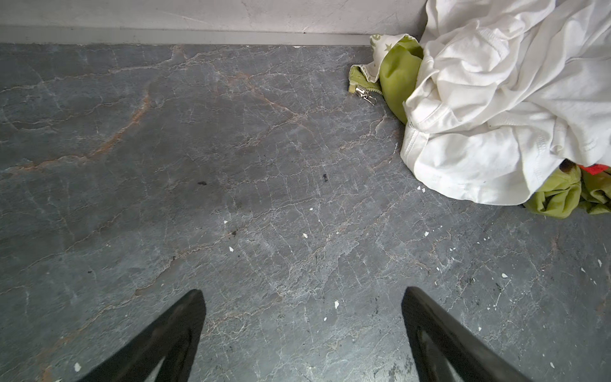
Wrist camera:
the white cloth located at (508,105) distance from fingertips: 31.2 cm
